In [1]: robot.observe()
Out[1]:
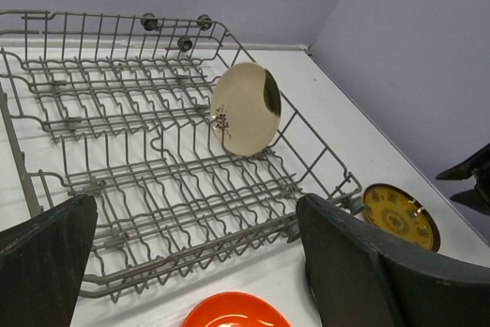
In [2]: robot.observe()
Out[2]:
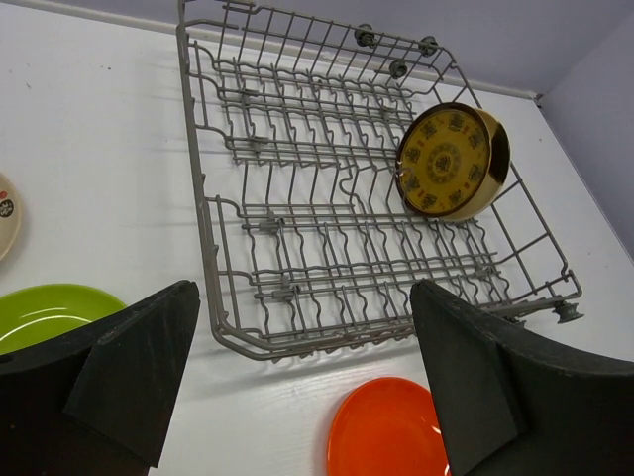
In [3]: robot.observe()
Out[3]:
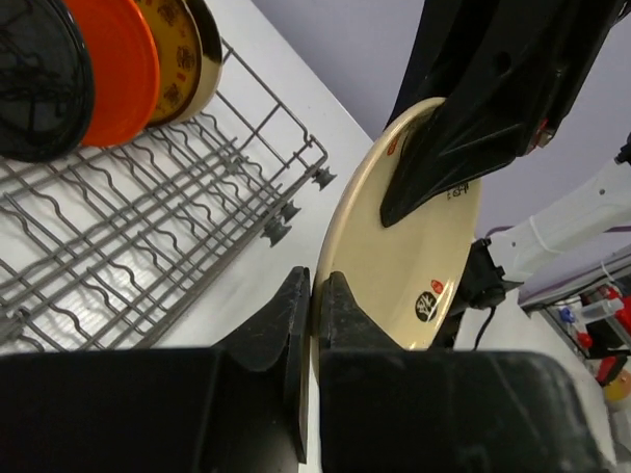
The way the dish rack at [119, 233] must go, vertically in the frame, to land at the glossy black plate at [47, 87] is up.
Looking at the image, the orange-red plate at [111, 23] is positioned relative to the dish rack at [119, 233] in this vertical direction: up.
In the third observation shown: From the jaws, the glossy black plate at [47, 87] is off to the left as seen in the photo.
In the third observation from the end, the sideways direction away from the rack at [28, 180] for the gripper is right.
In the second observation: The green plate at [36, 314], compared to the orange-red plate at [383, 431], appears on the left side in the image.
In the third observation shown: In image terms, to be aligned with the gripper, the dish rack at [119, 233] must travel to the right.
